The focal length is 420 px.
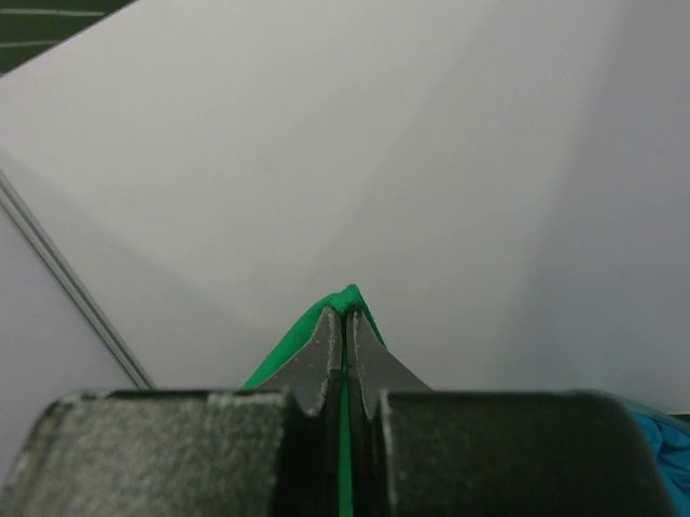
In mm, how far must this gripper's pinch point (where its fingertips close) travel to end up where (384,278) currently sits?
606

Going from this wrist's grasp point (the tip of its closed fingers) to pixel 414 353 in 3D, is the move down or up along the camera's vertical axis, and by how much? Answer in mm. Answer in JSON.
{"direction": "down", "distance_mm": 157}

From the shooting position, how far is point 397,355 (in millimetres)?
833

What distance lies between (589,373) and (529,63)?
542 millimetres

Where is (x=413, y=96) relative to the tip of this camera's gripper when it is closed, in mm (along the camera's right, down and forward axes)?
(92, -255, 444)

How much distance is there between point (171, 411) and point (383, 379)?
0.188 feet

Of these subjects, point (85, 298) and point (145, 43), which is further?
point (85, 298)

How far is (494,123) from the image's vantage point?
0.586 metres

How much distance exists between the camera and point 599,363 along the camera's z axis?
738 millimetres

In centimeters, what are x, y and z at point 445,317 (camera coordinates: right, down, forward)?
(17.4, 9.8, 76.2)

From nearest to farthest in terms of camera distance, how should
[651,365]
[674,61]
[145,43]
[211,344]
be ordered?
[674,61], [145,43], [651,365], [211,344]

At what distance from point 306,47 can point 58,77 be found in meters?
0.442

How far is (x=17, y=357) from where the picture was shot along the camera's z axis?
81.2 cm

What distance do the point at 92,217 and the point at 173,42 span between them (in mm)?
401

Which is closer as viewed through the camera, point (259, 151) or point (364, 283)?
point (259, 151)

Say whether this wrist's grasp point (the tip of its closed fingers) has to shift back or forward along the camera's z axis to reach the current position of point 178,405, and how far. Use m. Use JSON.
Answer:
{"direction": "back", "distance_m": 0.115}

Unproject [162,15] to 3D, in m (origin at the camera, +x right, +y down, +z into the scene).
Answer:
(-0.275, -0.365, 0.614)

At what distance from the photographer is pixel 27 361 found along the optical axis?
2.710 feet

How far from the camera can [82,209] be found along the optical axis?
2.722 feet

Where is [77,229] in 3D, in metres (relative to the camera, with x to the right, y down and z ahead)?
(-0.561, -0.068, 0.861)

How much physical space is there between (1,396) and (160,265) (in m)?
0.366

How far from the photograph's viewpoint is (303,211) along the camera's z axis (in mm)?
722

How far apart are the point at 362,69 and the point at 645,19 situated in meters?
0.345

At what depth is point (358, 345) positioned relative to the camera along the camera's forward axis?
4.20 inches

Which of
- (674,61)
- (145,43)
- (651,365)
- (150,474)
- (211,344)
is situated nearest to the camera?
(150,474)

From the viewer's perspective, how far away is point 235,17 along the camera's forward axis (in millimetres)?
594

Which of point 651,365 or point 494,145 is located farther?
point 651,365
